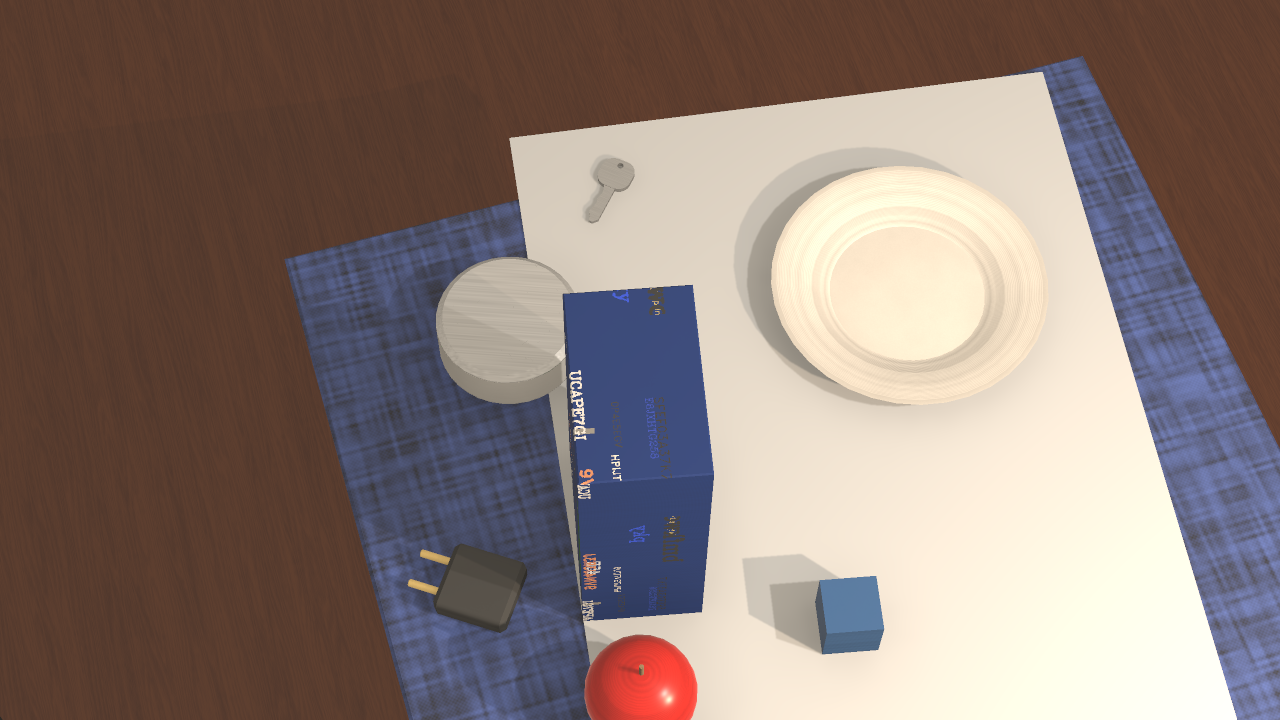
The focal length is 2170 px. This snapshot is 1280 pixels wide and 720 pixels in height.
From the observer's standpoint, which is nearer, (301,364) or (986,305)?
(986,305)

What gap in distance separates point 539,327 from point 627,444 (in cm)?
21.3

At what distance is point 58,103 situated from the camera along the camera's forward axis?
239.5 centimetres

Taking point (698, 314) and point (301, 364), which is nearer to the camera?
point (698, 314)

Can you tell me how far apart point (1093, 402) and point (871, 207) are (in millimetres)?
181

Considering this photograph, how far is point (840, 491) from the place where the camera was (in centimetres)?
125.5

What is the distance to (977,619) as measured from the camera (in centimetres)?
121.7

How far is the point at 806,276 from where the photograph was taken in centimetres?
131.1

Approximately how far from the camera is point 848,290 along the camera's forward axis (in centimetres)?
131.4

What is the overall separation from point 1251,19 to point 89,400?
4.435ft

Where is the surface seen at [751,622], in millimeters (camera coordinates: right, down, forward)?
(62, 147, 1215)

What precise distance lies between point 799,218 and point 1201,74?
124.6 cm

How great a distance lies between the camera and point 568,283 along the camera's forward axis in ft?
4.21

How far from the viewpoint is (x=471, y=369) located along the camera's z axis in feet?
4.11

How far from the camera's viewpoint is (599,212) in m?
1.34

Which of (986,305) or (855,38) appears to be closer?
(986,305)

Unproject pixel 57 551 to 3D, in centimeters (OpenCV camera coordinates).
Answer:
(-57.5, 18.9, 213.8)
